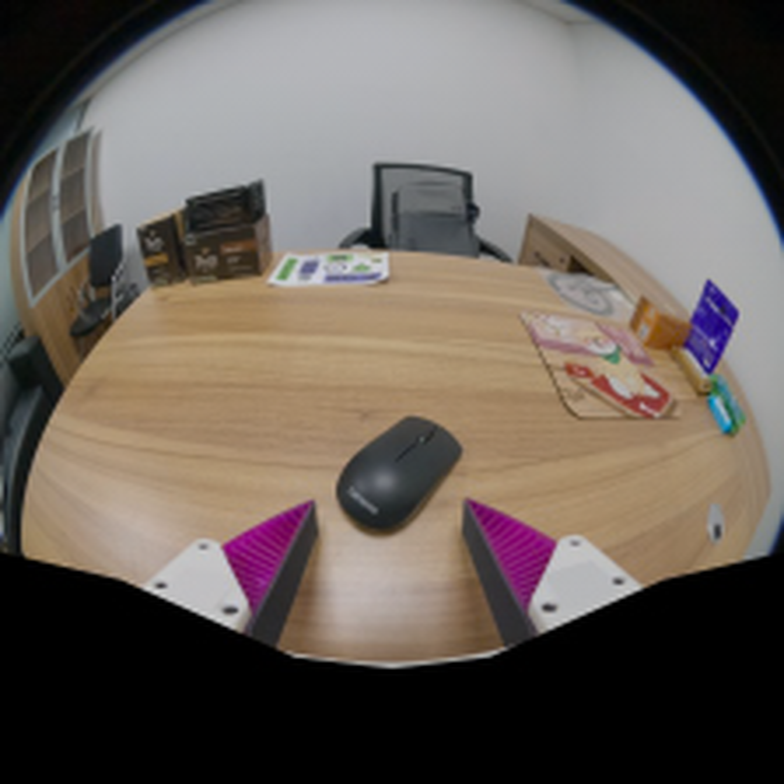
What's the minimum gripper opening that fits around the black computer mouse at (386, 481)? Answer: That'd be about 5.2 centimeters.
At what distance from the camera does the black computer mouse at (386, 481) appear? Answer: It's about 19.9 centimeters away.
